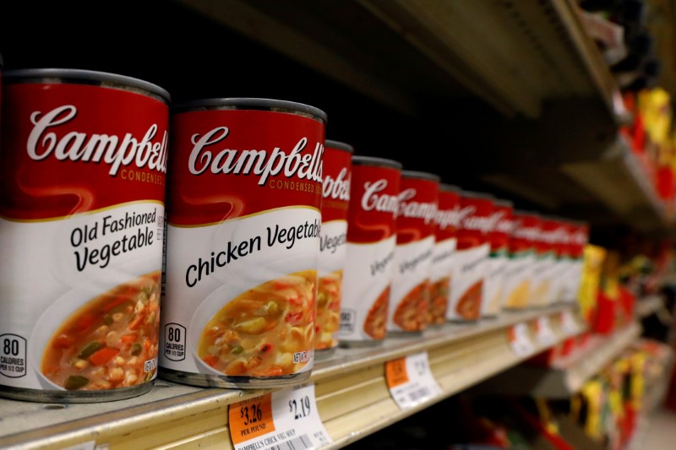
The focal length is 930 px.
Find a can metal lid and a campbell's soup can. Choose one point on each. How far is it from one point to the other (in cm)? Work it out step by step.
Can metal lid: at (249, 105), depth ~ 33.8 cm
Campbell's soup can: at (241, 242), depth ~ 34.1 cm
Offset across the image ~ 5.0 cm
Depth offset = 34.1 - 33.8 = 0.3 cm
Distance = sqrt(offset across the image**2 + depth offset**2) = sqrt(5.0**2 + 0.3**2) = 5.0 cm
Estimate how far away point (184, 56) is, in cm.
48.9
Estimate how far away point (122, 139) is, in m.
0.312
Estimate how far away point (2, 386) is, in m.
0.312
